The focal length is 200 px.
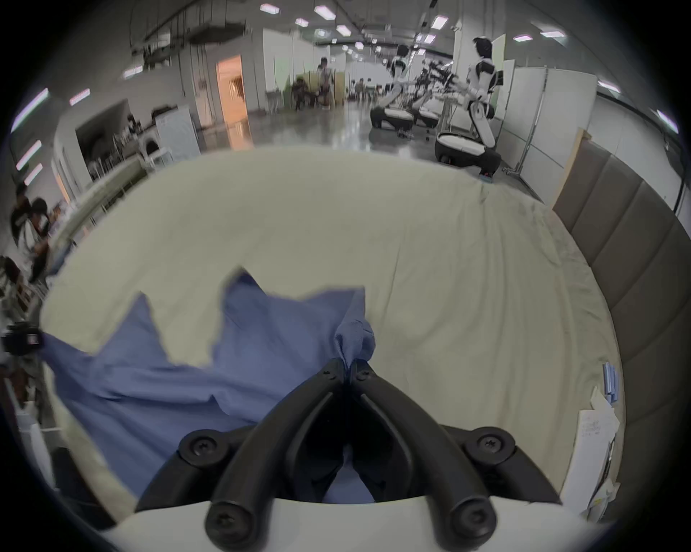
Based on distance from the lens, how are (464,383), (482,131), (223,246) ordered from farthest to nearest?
(482,131), (223,246), (464,383)

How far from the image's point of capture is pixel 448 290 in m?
0.26

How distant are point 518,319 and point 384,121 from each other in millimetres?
3592

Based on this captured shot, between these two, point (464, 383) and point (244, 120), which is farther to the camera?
point (244, 120)

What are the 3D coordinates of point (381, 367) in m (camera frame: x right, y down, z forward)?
(0.038, 0.096, 0.200)

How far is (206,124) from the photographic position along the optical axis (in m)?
4.59

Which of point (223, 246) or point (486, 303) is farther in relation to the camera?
point (223, 246)

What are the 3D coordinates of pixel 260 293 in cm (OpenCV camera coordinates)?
(-9.9, 2.0, 22.4)

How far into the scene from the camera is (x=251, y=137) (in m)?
2.78

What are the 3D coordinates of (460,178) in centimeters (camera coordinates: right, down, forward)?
(36.5, -31.2, 53.5)

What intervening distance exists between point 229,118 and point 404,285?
322.06 inches

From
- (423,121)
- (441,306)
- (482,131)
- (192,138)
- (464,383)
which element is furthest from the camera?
(423,121)

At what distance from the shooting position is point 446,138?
1.62 m

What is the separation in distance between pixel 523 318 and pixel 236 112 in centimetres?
842.7

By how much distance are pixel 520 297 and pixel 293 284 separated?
13.97 inches

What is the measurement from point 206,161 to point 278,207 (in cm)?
60.6

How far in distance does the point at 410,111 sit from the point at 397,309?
15.241 feet

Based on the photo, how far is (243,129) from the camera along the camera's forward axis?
3.44 m

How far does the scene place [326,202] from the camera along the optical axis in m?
0.39

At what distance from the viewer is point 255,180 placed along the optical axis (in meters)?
0.47

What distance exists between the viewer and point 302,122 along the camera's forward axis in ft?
10.99

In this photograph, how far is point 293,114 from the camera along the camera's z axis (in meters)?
4.19

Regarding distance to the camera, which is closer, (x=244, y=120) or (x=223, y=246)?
(x=223, y=246)
